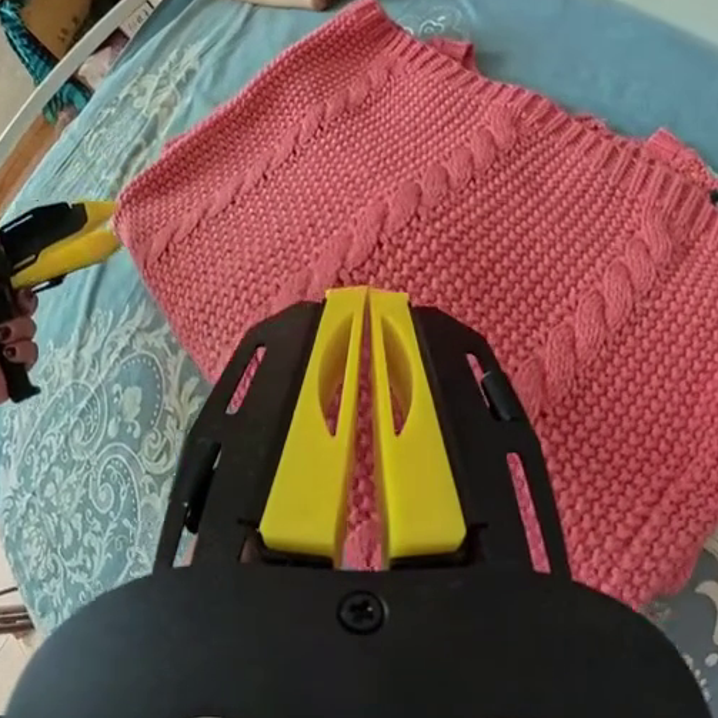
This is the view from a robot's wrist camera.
Compute the depth of the surface at 491,627 in camera coordinates.
Options: 26 mm | 47 mm
Answer:
47 mm
Is the surface at 153,349 or is the surface at 351,136 the farther one from the camera?
Options: the surface at 351,136 | the surface at 153,349
Answer:
the surface at 153,349
In this picture, how far from the camera is the surface at 623,13?
Options: 124 mm | 237 mm | 455 mm
Answer:
237 mm
Which has the larger distance to the camera, the surface at 668,487 or the surface at 347,122?
Options: the surface at 668,487 | the surface at 347,122
Answer:
the surface at 347,122
Estimate how far from the lens the surface at 496,13 is.
Options: 286 mm | 198 mm
Answer:
286 mm
